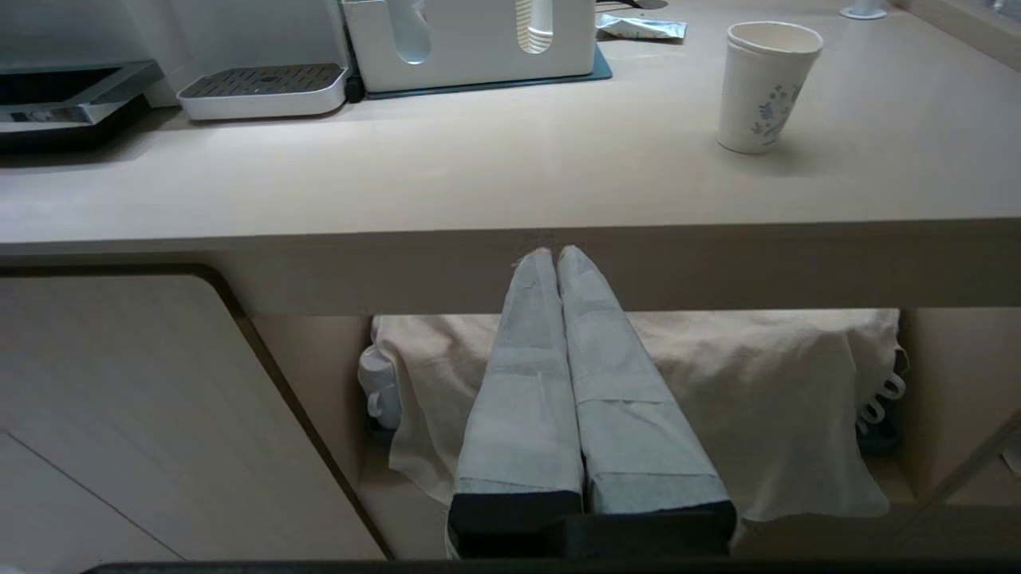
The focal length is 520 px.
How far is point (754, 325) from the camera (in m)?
0.70
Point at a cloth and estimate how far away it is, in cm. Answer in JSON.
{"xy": [770, 373], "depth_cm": 68.9}
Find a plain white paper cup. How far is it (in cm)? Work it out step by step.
Location: (774, 49)
Opposite edges: (724, 83), (800, 91)
Size in pixels = √((800 − 724)² + (91 − 83)²) = 76 px
Physical size ≈ 6.0 cm
Depth = focal length × physical size / size in pixels = 520 × 6.0 / 76 = 41.1 cm
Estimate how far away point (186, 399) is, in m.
0.59
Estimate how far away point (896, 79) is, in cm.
56.5
